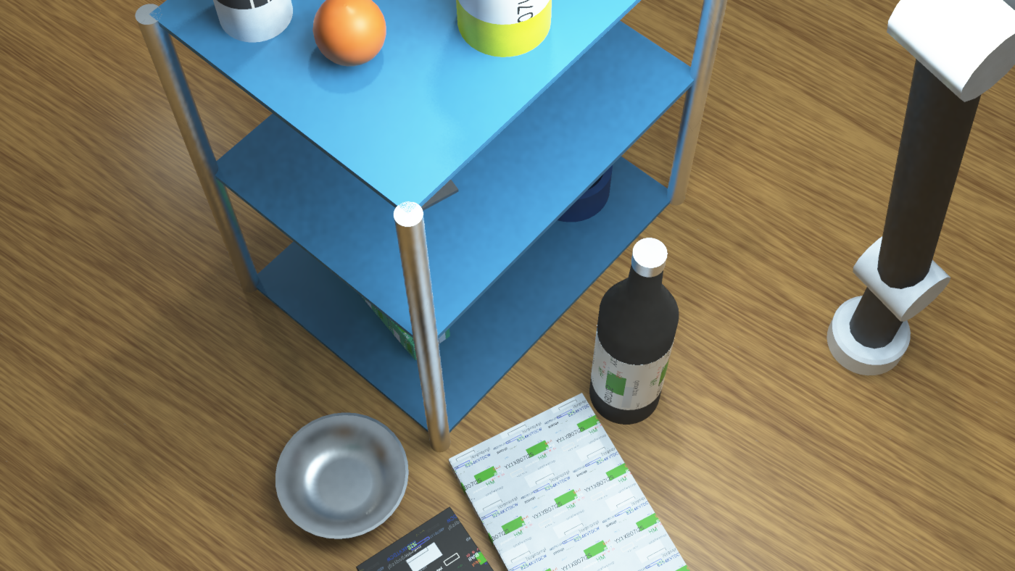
measured depth of the bottle @ (x=634, y=339): 4.0 feet.
measured depth of the ball @ (x=349, y=31): 3.2 feet.
measured depth of the bowl @ (x=341, y=475): 4.4 feet.
measured depth of the spot at (x=352, y=316): 4.7 feet.
